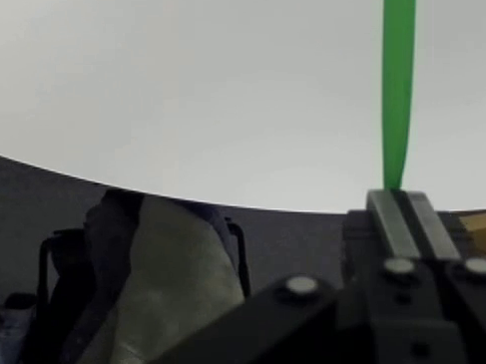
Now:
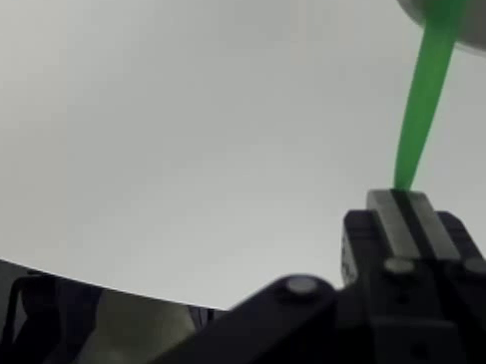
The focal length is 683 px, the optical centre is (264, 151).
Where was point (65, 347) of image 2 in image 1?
[103, 296]
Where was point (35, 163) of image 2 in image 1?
[73, 30]
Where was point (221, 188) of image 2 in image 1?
[272, 44]
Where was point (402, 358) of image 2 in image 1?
on the gripper
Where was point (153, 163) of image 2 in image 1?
[200, 15]
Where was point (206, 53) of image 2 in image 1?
out of view
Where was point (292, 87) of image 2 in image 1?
out of view
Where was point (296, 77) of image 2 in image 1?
out of view
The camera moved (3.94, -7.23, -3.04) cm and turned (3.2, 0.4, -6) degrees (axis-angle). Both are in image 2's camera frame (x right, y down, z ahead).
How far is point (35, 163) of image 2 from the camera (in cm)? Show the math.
In image 1: (73, 30)
Lens distortion: small
Corrected for the turn = (73, 30) rotated by (-3.2, -0.4, 6) degrees = (81, 49)
Shift in y = 49 - 163 = -114 px
Pixels from centre = 49 - 151 = -102 px
Depth = (focal length × move down - pixels from centre × move ahead) / shift = (683 × (-7.23) - (-102) × (-3.04)) / (-114) = (-4938.09 - 310.08) / (-114) = -5248.17 / (-114) = 46.0 cm
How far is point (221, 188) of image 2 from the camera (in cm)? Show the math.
In image 1: (272, 44)
Lens distortion: small
Corrected for the turn = (272, 44) rotated by (-3.2, -0.4, 6) degrees = (276, 84)
Shift in y = 84 - 188 = -104 px
Pixels from centre = 84 - 151 = -67 px
Depth = (focal length × move down - pixels from centre × move ahead) / shift = (683 × (-7.23) - (-67) × (-3.04)) / (-104) = (-4938.09 - 203.68) / (-104) = -5141.77 / (-104) = 49.4 cm
